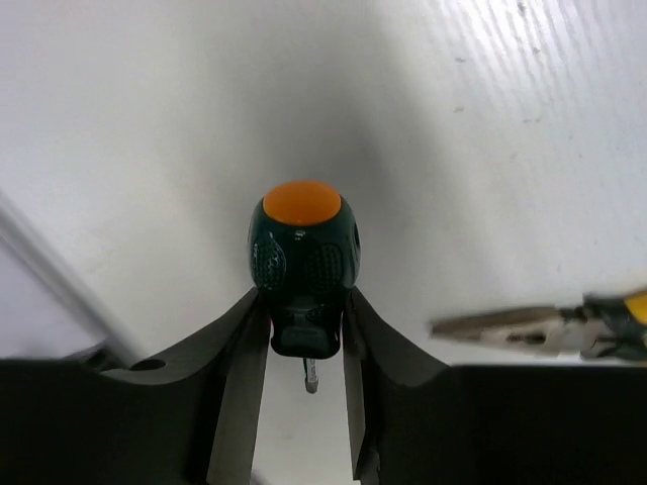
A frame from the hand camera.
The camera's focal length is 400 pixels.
> How distant is the surface at (500, 325) from the surface at (67, 62)? No need to be exact.
22 cm or so.
> which is deeper the orange cap at pixel (302, 203) or the surface at (470, 31)
The surface at (470, 31), by depth.
> What distance separates the surface at (500, 325) from the camera? No need to be exact.
Depth: 18 cm.
> How far into the scene is the surface at (154, 138), counting from the camera? No need to be exact.
17 cm, roughly.
